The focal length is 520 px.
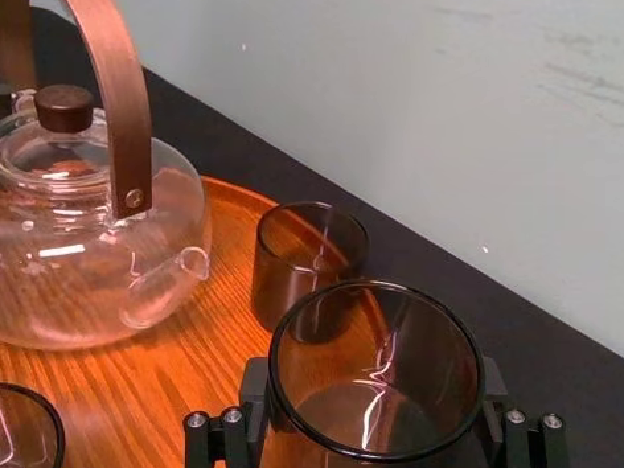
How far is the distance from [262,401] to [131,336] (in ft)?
0.526

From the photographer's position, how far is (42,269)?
248mm

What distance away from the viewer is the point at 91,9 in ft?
0.664

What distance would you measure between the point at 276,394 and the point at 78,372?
0.157 m

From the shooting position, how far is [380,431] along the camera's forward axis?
190mm

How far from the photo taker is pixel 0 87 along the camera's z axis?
283 millimetres

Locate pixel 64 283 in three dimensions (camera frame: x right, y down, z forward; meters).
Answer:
(-0.115, 0.023, 0.252)

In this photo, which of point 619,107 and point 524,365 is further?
point 524,365

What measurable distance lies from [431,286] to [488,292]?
1.73 inches

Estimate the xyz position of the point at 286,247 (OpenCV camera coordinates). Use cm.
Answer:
(-1.6, 0.9, 33.0)

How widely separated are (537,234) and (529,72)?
116mm

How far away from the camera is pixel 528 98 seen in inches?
13.31

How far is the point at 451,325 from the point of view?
0.182 meters

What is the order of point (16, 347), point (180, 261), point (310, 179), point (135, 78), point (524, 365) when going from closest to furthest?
point (135, 78) < point (180, 261) < point (16, 347) < point (524, 365) < point (310, 179)

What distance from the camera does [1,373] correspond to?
0.270 m

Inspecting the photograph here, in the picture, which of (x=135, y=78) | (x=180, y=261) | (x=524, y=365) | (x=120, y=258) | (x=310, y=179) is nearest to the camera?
(x=135, y=78)

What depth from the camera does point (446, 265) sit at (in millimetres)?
404

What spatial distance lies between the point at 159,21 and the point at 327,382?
1.733ft

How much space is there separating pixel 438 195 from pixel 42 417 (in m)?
0.312

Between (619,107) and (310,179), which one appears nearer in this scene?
(619,107)

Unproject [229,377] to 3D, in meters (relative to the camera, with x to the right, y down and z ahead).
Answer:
(-0.044, 0.077, 0.287)

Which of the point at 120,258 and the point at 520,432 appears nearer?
the point at 520,432

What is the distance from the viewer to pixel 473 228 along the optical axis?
15.87 inches
